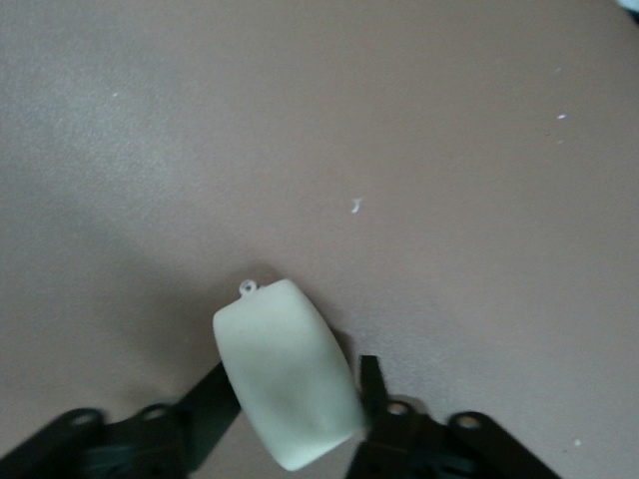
<question>Give me the range from the camera to the bun. Answer in mm.</question>
<answer>around 126 mm</answer>
<question>For alignment with the bun, what lateral step should the arm take? Answer in mm.</question>
<answer>left: 1 mm</answer>
<question>In the wrist-mounted camera's picture, how far above or below the tool's aim does the bun appear? Answer in mm.</question>
<answer>up: 23 mm</answer>
